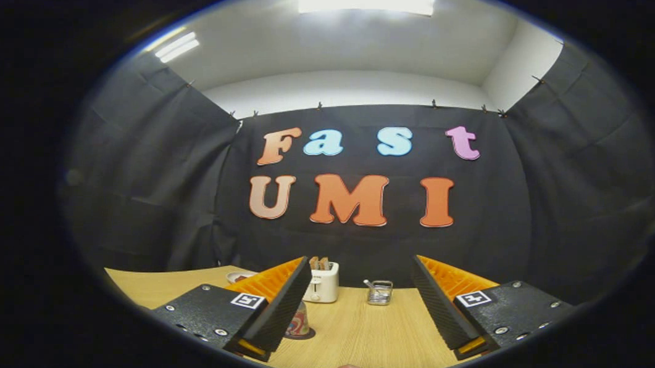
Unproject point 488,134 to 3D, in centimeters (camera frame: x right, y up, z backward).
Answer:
(96.7, 36.5, -91.3)

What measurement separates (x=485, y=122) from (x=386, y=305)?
131.3 cm

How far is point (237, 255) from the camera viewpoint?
3.619 ft

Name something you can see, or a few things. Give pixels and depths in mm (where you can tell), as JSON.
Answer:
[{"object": "small glass container", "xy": [379, 293]}, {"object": "white toaster", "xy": [323, 283], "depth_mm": 644}, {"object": "small patterned cup", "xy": [298, 324]}, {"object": "small dish", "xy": [236, 275]}, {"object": "wooden table", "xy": [362, 335], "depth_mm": 393}]

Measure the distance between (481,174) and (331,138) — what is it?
891mm

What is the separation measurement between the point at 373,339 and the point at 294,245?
2.390 feet

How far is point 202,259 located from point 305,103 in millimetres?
1414

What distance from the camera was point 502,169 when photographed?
0.827m

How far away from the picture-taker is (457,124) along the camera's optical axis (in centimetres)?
98.5

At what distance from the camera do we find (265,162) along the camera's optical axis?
1.221m

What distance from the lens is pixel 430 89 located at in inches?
55.35

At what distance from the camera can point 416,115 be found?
1.061m

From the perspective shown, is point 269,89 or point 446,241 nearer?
point 446,241

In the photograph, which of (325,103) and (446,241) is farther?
(325,103)

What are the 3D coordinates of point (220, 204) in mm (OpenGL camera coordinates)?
(-668, -140, -1119)

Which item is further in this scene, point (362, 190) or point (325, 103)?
point (325, 103)

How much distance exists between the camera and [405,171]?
98.2cm

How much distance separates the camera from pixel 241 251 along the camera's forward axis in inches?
43.48
